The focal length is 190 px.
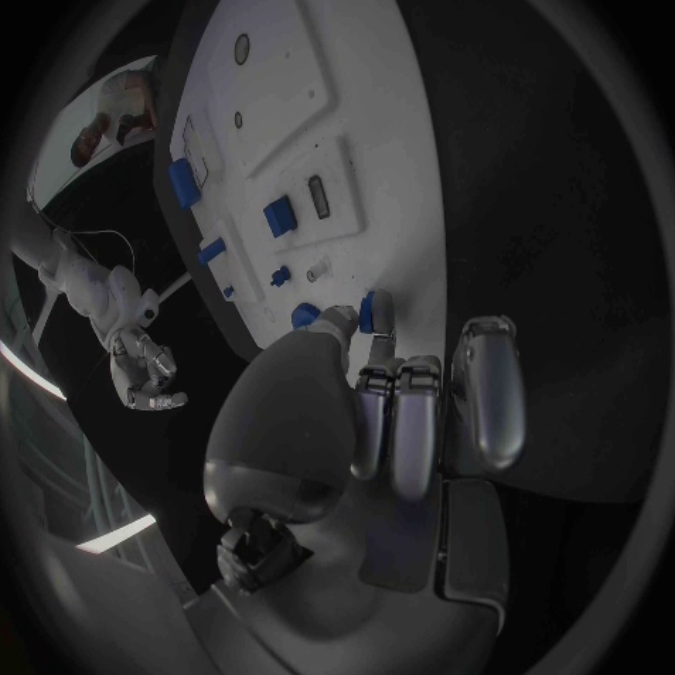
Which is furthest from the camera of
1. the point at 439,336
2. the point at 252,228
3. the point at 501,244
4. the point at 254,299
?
the point at 254,299

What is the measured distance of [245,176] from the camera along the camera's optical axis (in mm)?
147

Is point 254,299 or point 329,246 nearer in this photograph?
point 329,246

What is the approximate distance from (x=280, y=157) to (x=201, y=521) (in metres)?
1.510

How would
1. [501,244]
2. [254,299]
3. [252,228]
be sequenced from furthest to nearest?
1. [254,299]
2. [252,228]
3. [501,244]

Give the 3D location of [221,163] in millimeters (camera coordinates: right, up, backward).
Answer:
(-131, 157, -163)

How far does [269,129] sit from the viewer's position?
107mm

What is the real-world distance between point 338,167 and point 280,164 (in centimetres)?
6.3

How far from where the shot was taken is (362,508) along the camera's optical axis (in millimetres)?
64

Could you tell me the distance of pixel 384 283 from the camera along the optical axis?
141 millimetres

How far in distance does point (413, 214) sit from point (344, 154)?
0.051 metres

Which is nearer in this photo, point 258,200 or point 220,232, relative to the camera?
point 258,200

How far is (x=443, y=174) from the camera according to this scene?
0.082 metres

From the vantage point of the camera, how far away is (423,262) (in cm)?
11.3

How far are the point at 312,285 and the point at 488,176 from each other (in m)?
0.165

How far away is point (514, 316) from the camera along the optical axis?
95 millimetres

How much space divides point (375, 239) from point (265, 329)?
28.1cm

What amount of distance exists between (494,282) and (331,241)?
0.119m

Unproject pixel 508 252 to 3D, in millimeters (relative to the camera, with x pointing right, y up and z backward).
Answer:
(97, 39, -80)

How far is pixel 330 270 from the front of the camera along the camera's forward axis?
0.167 metres

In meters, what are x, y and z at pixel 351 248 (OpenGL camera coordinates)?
(0.011, 0.054, -0.141)

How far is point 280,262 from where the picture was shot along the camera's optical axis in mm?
204

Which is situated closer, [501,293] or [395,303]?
[501,293]
